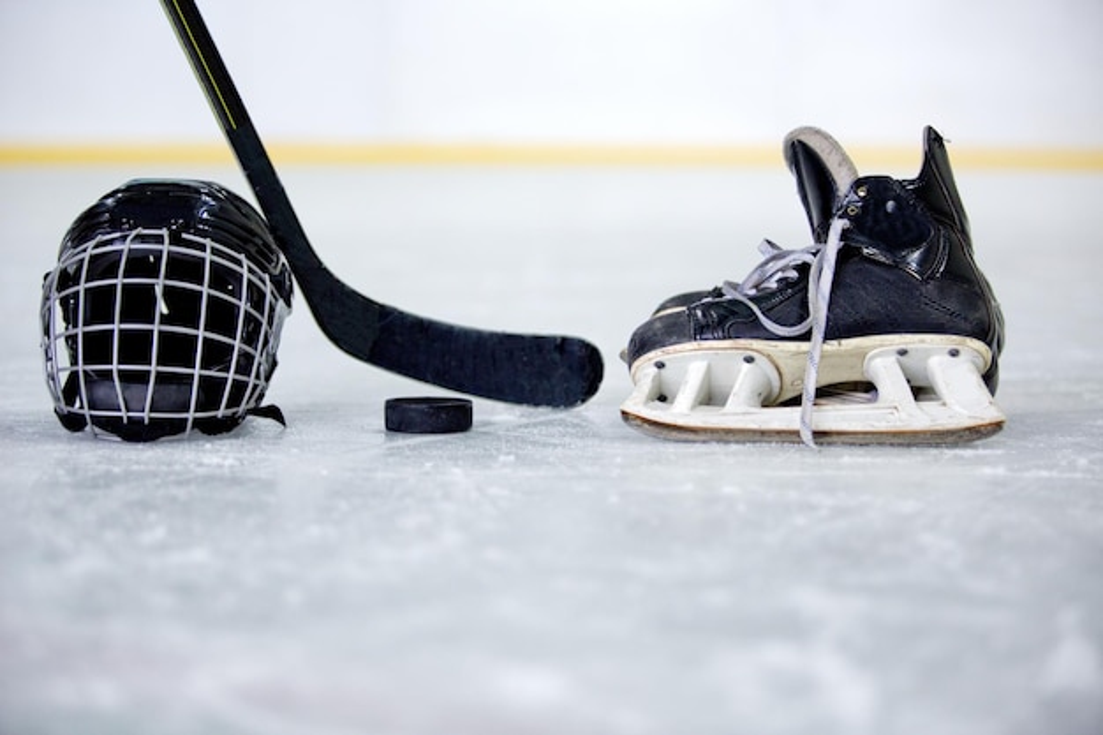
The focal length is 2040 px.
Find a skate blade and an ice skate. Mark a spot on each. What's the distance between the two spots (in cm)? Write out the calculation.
Skate blade: at (839, 416), depth ≈ 170.3 cm
Ice skate: at (836, 321), depth ≈ 174.2 cm
Gap across the image ≈ 8.0 cm
Depth gap = 174.2 − 170.3 = 3.9 cm
Distance = √(gap across the image² + depth gap²) = √(8.0² + 3.9²) = 8.9 cm
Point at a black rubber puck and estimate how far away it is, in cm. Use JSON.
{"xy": [427, 415], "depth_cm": 181.9}
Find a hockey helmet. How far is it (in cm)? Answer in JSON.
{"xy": [164, 312], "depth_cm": 172.7}
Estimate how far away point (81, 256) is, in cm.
167.7
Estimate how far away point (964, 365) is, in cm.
172.6
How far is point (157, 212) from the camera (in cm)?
170.8
